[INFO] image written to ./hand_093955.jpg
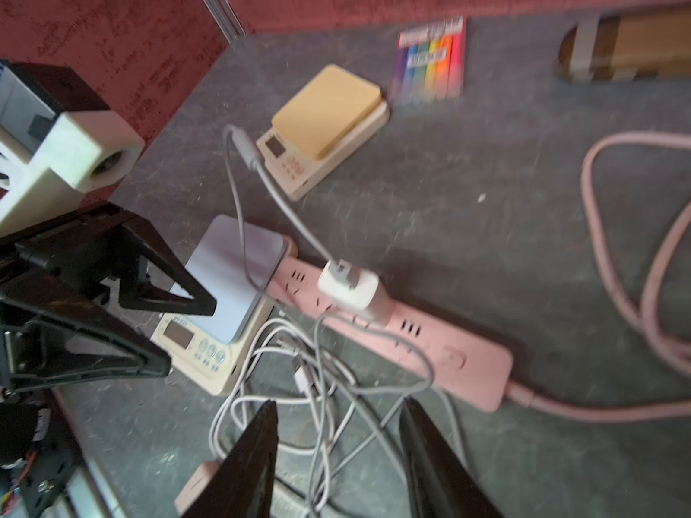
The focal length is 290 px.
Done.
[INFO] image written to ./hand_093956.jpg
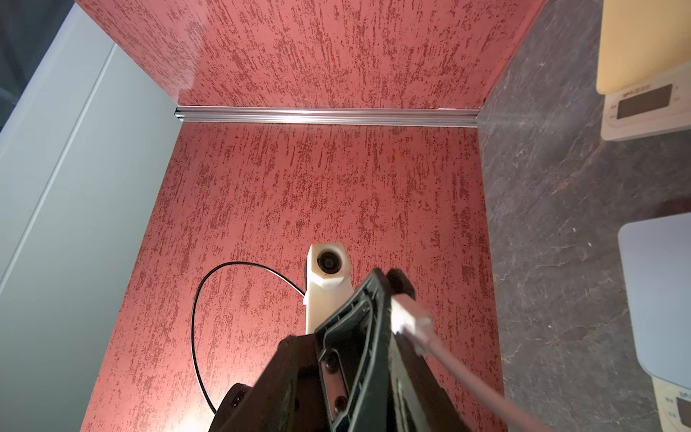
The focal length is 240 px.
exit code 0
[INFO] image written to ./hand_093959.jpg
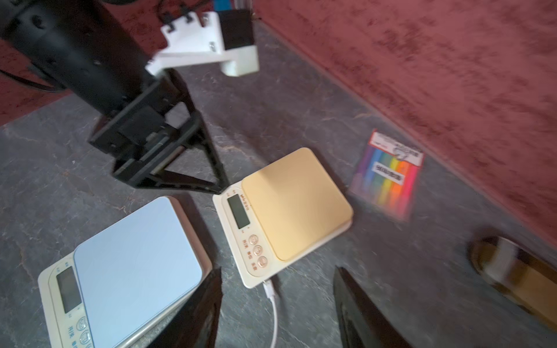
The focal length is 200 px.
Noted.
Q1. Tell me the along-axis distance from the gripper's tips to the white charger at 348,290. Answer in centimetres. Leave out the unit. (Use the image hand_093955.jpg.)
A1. 11.9

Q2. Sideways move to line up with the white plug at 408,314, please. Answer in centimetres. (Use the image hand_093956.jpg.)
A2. right 2.5

